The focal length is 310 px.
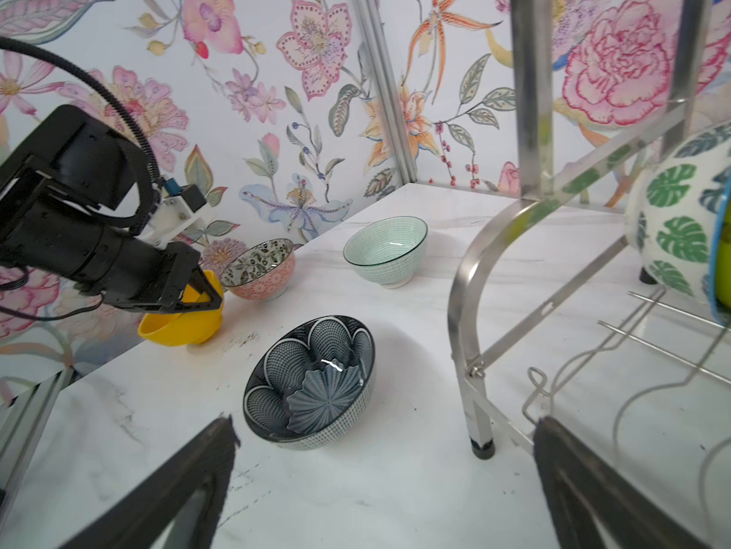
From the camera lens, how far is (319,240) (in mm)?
614

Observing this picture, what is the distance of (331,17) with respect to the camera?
0.578 metres

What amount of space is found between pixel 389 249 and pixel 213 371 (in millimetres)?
274

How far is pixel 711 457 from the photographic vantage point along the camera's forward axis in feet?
0.576

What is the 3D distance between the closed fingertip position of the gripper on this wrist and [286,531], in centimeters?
18.9

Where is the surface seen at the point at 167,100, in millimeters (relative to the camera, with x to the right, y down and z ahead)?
(-318, -264, 500)

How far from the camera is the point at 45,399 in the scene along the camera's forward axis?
0.479 metres

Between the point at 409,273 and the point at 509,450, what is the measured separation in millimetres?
206

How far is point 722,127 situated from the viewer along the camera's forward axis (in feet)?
0.507

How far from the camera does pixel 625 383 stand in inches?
8.73

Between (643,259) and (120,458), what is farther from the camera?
(120,458)

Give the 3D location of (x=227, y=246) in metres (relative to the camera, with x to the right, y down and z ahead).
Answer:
(-0.270, -0.053, 0.616)

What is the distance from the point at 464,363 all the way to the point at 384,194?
63.3 centimetres

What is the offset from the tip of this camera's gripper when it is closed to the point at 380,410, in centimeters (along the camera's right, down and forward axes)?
(1.0, 6.5, 17.9)

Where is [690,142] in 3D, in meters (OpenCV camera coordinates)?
(0.188, -0.071, 0.165)

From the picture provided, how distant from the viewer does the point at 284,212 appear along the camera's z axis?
25.60 inches

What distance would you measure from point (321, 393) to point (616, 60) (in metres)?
0.489

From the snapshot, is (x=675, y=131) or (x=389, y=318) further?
(x=389, y=318)

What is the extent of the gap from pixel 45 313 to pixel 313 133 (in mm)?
528

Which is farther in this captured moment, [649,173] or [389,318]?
[389,318]

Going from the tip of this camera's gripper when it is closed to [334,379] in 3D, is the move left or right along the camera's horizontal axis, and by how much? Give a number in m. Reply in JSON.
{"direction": "left", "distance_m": 0.033}

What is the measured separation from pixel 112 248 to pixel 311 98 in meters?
0.455

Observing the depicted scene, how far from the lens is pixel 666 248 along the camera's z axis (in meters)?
0.169

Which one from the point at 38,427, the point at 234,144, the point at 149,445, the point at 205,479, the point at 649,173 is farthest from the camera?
the point at 234,144

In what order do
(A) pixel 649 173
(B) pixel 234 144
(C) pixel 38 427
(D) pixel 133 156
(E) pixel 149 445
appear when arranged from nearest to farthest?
1. (A) pixel 649 173
2. (D) pixel 133 156
3. (E) pixel 149 445
4. (C) pixel 38 427
5. (B) pixel 234 144

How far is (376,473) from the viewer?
0.775 ft

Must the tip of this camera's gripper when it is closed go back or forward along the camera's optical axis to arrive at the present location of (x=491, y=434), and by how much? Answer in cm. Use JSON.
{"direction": "forward", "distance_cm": 11.4}
